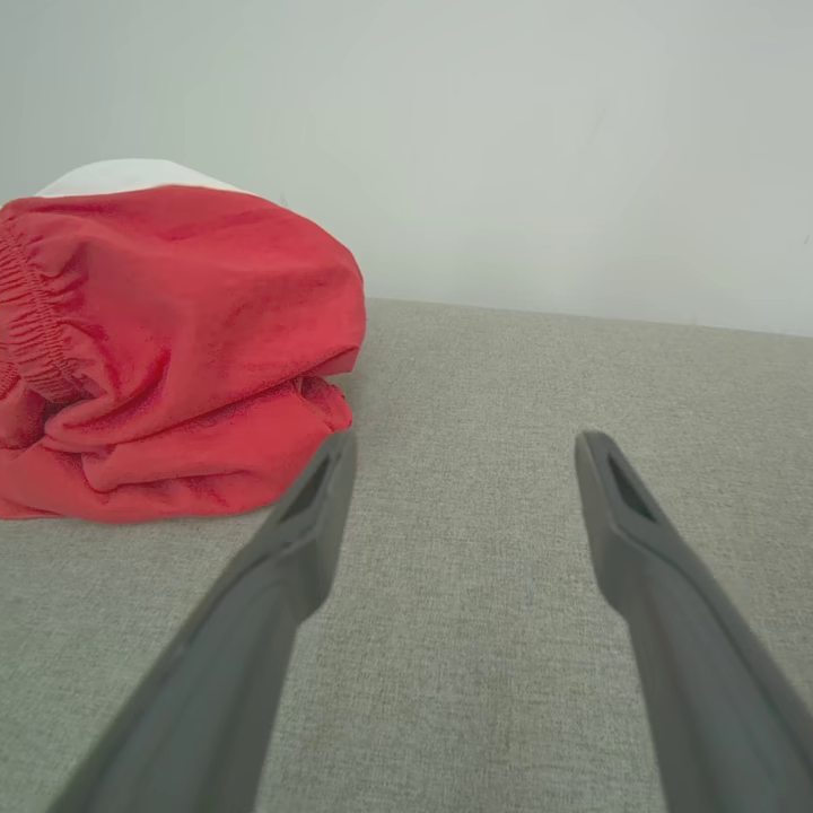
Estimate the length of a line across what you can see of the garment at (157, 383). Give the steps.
True size ≈ 14.7 cm
Edges: (153, 517), (165, 171)
Apparent size = √((165 - 153)² + (517 - 171)²) = 346 px
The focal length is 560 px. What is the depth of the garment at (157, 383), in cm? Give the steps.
Distance = focal length · true size / apparent size = 560 · 14.7 / 346 = 23.8 cm
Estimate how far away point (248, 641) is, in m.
0.065
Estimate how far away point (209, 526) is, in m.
0.242
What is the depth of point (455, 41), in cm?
47.3
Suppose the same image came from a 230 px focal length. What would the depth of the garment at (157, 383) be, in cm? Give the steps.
Distance = focal length · true size / apparent size = 230 · 14.7 / 346 = 9.8 cm
